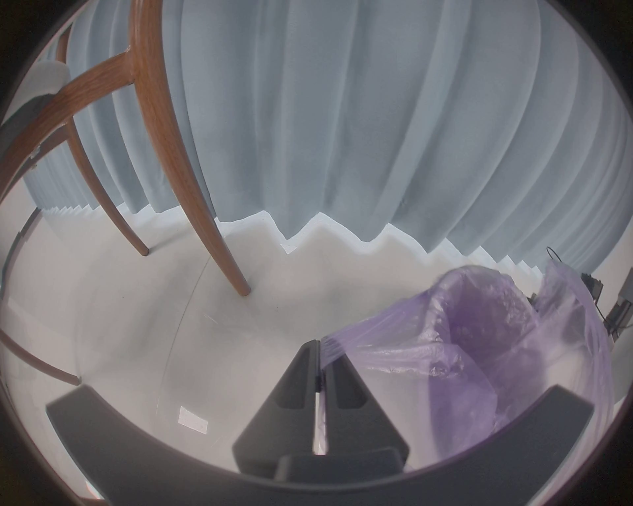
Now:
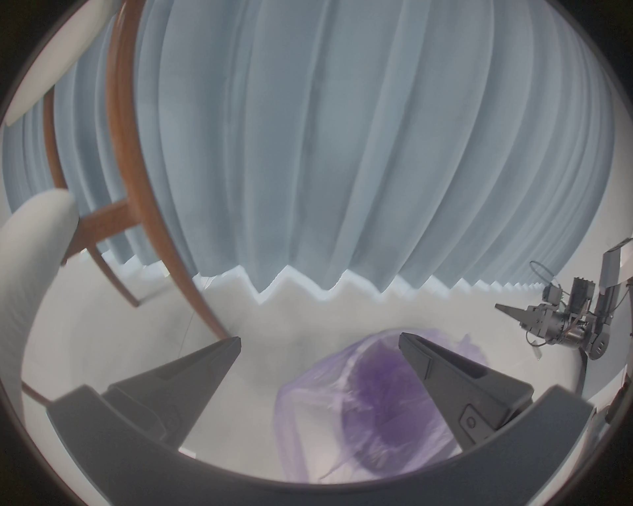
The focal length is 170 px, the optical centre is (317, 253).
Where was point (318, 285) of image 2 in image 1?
[357, 235]
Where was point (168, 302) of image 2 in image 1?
[180, 249]
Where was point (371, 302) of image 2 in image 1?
[415, 261]
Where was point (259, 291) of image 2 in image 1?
[287, 237]
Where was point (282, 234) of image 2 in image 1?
[320, 166]
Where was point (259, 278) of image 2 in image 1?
[289, 219]
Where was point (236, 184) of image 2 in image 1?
[267, 102]
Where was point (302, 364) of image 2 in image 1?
[334, 327]
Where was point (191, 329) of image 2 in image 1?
[204, 278]
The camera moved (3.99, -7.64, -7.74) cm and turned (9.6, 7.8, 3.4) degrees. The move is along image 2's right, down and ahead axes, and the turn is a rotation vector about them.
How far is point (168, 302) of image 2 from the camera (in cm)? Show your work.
Same point in image 1: (180, 249)
Lens distortion: too large to triangulate
Estimated depth ≈ 40.7 cm
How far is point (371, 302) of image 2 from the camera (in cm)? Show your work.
Same point in image 1: (415, 261)
Lens distortion: too large to triangulate
Estimated depth ≈ 59.2 cm
